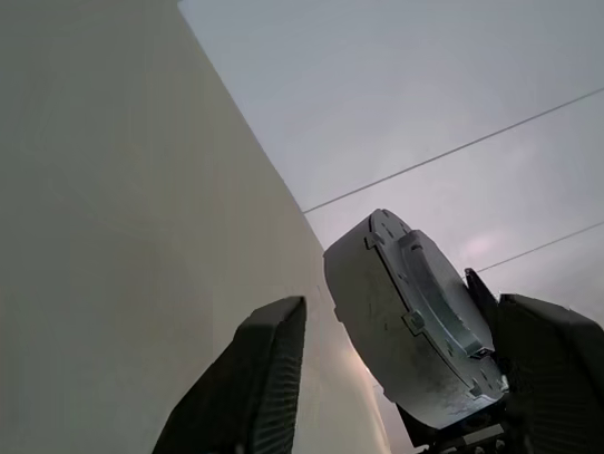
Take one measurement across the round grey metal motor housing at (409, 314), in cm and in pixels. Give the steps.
Real span ≈ 6.2 cm
Endpoints: (358, 224), (466, 416)
Span in pixels = √((466 − 358)² + (416 − 224)²) = 220 px
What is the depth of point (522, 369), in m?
0.09
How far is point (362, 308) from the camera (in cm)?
11.7
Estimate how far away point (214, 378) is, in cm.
6.9
